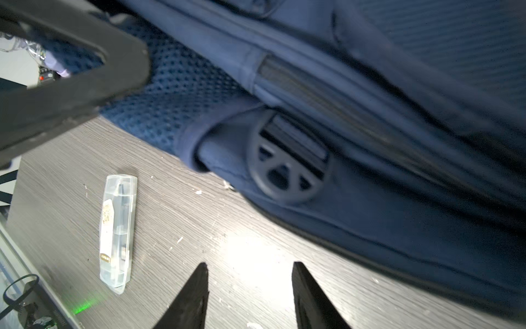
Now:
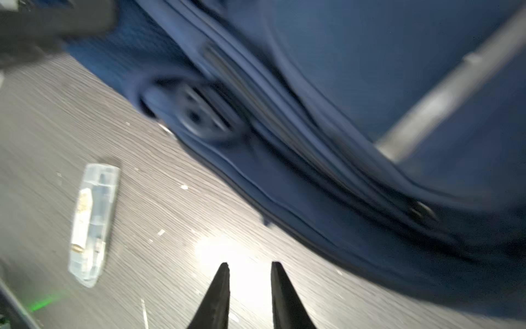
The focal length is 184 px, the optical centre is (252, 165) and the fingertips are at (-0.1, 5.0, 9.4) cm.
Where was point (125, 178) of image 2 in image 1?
[142, 186]
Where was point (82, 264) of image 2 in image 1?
[111, 272]
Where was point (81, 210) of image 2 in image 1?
[105, 221]
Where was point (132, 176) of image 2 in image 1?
[149, 184]
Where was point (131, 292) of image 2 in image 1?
[157, 299]
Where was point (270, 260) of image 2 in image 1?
[291, 261]
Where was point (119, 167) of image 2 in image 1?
[136, 176]
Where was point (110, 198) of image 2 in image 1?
[130, 207]
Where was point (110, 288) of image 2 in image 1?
[138, 294]
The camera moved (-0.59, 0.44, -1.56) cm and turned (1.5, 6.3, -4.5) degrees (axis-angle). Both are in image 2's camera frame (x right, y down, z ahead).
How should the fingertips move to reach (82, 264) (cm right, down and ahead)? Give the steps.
Same point in image 1: (111, 272)
Lens distortion: small
Without the rotation = (111, 272) rotated by (-1.5, -6.3, 4.5) degrees = (63, 276)
Parallax in x = 63 - 82 = -19 px
Pixels from centre = 63 - 252 = -189 px
Depth = (focal length × move right - pixels from centre × move ahead) / parallax = (184 × (-0.59) - (-189) × (-1.56)) / (-19) = (-108.56 - 294.84) / (-19) = -403.4 / (-19) = 21.2 cm
Right of the camera ≈ -19.5 cm
Down from the camera ≈ 10.6 cm
From the fingertips = (right, down, depth) - fingertips = (-19.5, 10.6, 21.2) - (-0.1, 5.0, 9.4) = (-19.4, 5.6, 11.8) cm
Between the fingers? no
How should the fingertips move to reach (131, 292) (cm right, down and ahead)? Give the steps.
Same point in image 1: (157, 299)
Lens distortion: small
Without the rotation = (157, 299) rotated by (-1.5, -6.3, 4.5) degrees = (116, 307)
Parallax in x = 116 - 131 = -15 px
Pixels from centre = 116 - 252 = -136 px
Depth = (focal length × move right - pixels from centre × move ahead) / parallax = (184 × (-0.59) - (-136) × (-1.56)) / (-15) = (-108.56 - 212.16) / (-15) = -320.72 / (-15) = 21.4 cm
Right of the camera ≈ -14.0 cm
Down from the camera ≈ 13.8 cm
From the fingertips = (right, down, depth) - fingertips = (-14.0, 13.8, 21.4) - (-0.1, 5.0, 9.4) = (-13.9, 8.8, 12.0) cm
Between the fingers? no
